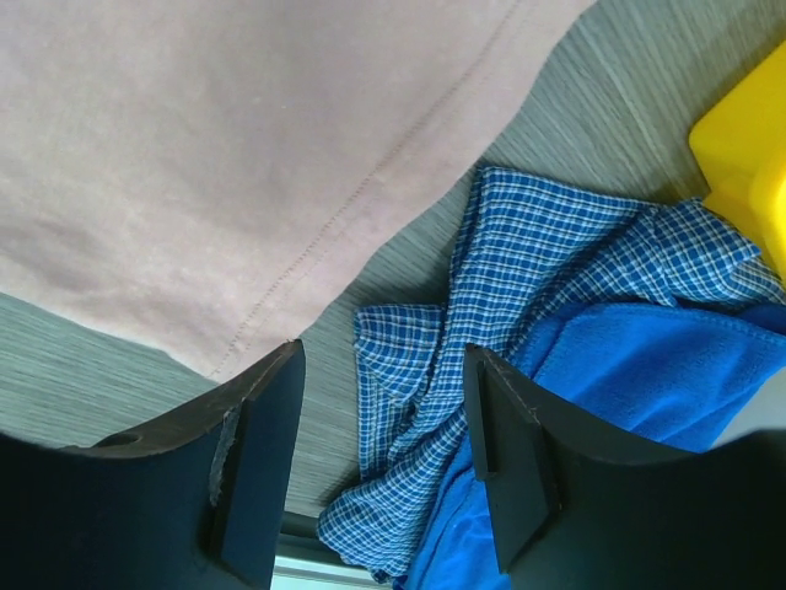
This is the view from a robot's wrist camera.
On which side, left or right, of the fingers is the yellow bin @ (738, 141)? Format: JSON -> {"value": "right"}
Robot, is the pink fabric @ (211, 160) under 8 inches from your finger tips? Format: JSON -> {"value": true}
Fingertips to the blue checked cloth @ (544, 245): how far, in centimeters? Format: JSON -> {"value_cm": 11.1}
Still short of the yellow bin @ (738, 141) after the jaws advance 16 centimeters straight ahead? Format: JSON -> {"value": false}
